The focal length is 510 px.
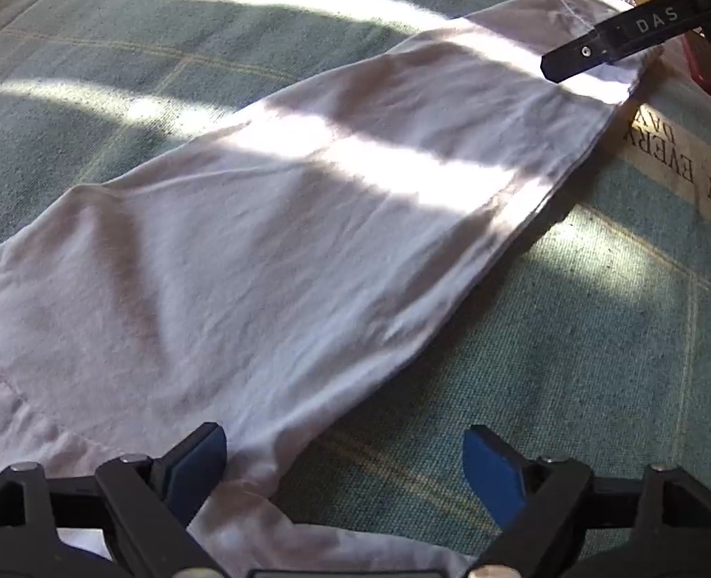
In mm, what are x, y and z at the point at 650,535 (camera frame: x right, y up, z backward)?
(48, -39, -64)

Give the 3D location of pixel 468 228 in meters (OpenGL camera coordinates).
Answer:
(0.047, 0.025, -0.206)

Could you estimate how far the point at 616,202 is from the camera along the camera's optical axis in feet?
0.773

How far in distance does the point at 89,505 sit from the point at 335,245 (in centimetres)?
13.7

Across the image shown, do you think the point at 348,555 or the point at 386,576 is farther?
the point at 348,555

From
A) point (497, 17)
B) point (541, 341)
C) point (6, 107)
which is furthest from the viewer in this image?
point (497, 17)

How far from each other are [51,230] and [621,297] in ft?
0.832

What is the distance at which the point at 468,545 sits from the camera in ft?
0.495

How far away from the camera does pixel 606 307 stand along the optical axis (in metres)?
0.205

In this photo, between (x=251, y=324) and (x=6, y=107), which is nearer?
(x=251, y=324)

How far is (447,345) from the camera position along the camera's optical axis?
18.4 cm

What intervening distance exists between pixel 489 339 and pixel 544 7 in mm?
280

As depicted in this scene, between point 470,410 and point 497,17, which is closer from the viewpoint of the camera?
point 470,410

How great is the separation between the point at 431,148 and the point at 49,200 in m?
0.185

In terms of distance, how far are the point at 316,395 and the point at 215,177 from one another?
107 millimetres

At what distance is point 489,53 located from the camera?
279 mm

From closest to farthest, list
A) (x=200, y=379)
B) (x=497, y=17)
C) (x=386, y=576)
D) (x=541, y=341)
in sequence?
(x=386, y=576) < (x=200, y=379) < (x=541, y=341) < (x=497, y=17)

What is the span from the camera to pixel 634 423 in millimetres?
180

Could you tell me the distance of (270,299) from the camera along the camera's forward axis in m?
0.184

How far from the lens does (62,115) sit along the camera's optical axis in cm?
23.4

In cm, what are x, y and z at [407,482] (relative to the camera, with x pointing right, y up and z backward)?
(1.8, -6.4, -15.9)

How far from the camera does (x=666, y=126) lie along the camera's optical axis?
0.277 metres

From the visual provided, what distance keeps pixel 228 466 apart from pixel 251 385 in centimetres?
3.0
